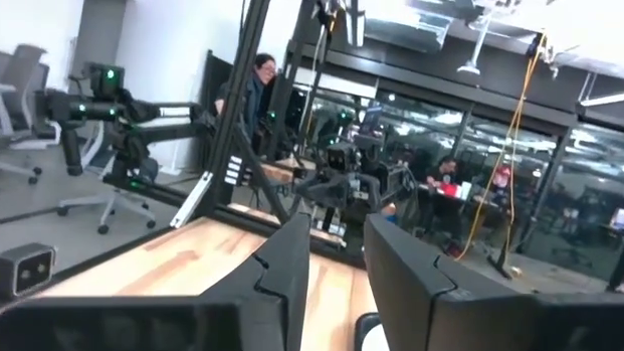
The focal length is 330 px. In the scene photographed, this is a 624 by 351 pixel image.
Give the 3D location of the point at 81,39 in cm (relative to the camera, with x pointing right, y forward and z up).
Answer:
(-265.0, 374.2, 156.1)

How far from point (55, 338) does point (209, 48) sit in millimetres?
4692

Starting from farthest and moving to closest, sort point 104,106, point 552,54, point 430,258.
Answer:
point 552,54 > point 104,106 > point 430,258

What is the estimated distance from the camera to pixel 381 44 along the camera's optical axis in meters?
4.34

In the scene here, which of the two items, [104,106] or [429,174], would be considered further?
[429,174]

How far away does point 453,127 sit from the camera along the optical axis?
429.1 cm

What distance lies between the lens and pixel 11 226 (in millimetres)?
2187

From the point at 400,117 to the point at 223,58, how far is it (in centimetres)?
254.6

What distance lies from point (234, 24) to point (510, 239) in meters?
4.67

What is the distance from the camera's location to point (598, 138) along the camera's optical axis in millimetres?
4024

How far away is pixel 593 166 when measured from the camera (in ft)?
13.28

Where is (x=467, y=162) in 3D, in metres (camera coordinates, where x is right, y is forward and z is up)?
(2.063, 4.297, 0.173)

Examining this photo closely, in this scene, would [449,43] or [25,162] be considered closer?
[25,162]

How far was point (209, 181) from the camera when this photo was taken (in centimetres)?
77.8

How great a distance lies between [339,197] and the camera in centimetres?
57.6

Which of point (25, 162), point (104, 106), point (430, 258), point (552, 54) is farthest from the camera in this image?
point (552, 54)

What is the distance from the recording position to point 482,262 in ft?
13.08

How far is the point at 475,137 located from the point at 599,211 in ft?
5.82

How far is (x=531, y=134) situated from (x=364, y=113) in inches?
85.25

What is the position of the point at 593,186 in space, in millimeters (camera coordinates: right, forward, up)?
(3556, 4055, -140)

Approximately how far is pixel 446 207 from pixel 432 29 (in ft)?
7.25

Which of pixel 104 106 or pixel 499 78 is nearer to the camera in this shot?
pixel 104 106

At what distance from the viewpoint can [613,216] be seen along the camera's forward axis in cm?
402.7
